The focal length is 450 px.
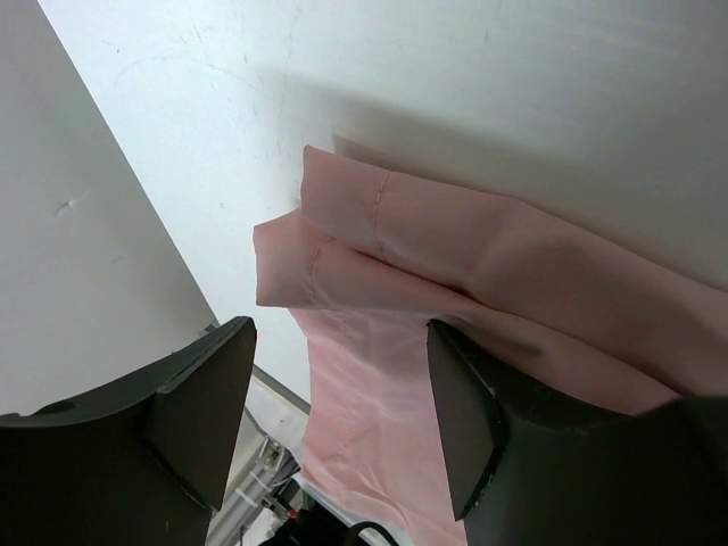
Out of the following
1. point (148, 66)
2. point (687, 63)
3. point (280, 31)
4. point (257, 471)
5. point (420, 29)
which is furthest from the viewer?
point (257, 471)

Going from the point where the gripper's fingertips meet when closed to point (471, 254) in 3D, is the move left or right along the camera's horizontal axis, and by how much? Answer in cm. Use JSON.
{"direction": "right", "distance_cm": 3.1}

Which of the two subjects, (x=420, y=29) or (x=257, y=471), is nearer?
(x=420, y=29)

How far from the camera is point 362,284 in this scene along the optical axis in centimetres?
12.0

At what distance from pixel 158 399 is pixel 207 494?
0.039 m

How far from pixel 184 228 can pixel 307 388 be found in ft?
0.479

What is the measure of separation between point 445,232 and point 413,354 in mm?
62

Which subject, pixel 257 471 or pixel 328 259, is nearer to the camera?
pixel 328 259

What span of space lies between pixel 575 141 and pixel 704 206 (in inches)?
0.89

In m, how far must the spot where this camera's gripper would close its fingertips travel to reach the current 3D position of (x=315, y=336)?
0.029

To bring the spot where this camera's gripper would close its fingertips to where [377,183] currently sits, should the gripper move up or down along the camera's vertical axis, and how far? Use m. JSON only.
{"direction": "up", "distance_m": 0.039}

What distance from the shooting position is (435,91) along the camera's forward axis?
0.289 ft

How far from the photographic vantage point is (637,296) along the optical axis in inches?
3.38

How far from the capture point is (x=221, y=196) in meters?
0.187

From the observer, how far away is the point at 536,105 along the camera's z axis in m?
0.077

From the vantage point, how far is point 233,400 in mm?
128

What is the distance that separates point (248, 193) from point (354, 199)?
7.3 centimetres

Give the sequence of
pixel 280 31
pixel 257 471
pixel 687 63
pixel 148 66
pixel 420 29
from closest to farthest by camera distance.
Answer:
pixel 687 63 < pixel 420 29 < pixel 280 31 < pixel 148 66 < pixel 257 471

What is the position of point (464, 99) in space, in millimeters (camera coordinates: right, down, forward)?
(21, -34, 85)

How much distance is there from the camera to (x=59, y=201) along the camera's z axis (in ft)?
0.915

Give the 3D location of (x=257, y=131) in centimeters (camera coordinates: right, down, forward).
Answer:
(-3.0, -4.5, 13.7)

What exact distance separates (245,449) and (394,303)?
60.5cm

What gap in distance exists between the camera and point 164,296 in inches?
15.45

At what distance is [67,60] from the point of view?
241 millimetres

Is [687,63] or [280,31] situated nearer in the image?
[687,63]

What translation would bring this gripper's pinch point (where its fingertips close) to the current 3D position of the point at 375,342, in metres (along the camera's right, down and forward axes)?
(0.013, 0.006, 0.008)

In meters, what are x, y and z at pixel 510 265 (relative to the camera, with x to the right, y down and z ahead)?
(0.033, -0.003, 0.096)
